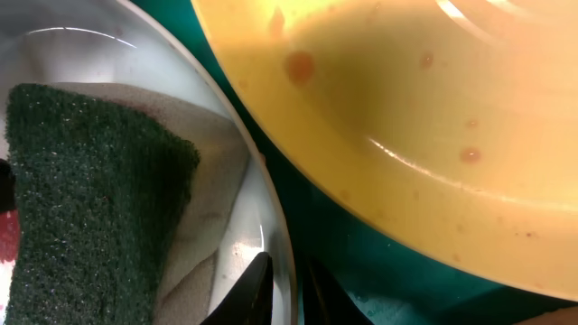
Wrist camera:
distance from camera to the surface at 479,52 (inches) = 2.8
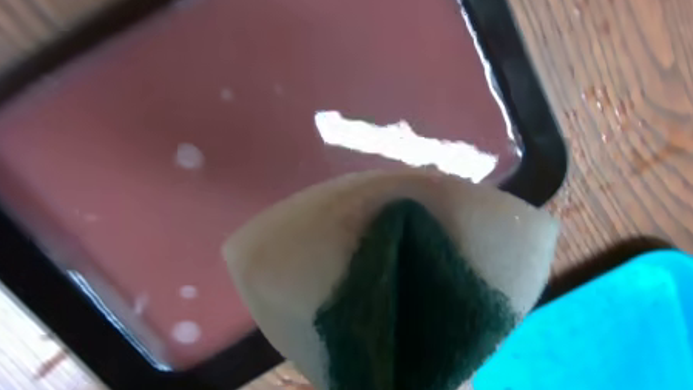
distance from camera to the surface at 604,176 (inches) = 12.2
